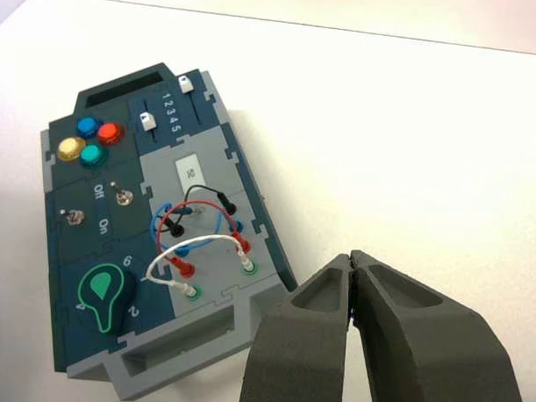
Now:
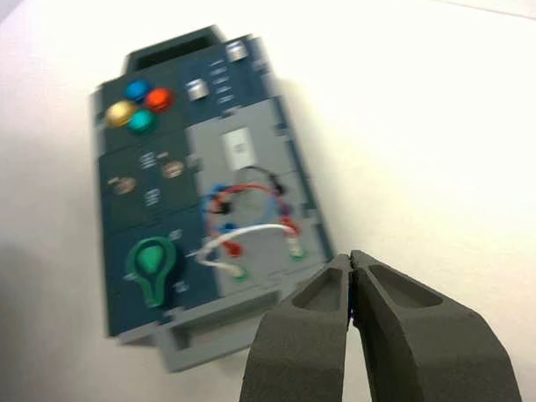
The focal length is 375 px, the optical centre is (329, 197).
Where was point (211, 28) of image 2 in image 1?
[160, 65]
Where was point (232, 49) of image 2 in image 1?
[182, 82]
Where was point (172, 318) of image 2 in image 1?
[125, 343]
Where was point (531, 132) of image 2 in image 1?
[466, 142]
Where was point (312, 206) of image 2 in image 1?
[264, 222]
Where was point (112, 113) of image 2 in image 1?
[62, 149]
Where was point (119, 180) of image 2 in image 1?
[68, 213]
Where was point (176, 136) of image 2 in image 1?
[128, 166]
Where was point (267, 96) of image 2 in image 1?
[215, 123]
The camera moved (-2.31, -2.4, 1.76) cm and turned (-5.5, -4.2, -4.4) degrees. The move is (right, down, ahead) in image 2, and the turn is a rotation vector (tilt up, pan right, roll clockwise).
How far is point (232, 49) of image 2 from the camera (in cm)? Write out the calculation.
In image 1: (182, 82)
Lens distortion: small
With the camera's turn undone = (182, 82) rotated by (5.5, 4.2, 4.4) degrees = (219, 35)
Parallax in y = 35 - 49 = -14 px
Pixels from centre = 35 - 197 = -162 px
Depth = (focal length * move down - pixels from centre * move ahead) / parallax = (375 * (-2.4) - (-162) * 1.76) / (-14) = (-900 - (-285.12)) / (-14) = -614.88 / (-14) = 43.9 cm
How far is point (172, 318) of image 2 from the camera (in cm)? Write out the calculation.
In image 1: (125, 343)
Lens distortion: small
With the camera's turn undone = (125, 343) rotated by (5.5, 4.2, 4.4) degrees = (156, 285)
Parallax in y = 285 - 318 = -33 px
Pixels from centre = 285 - 197 = 88 px
Depth = (focal length * move down - pixels from centre * move ahead) / parallax = (375 * (-2.4) - 88 * 1.76) / (-33) = (-900 - 154.88) / (-33) = -1054.88 / (-33) = 32.0 cm
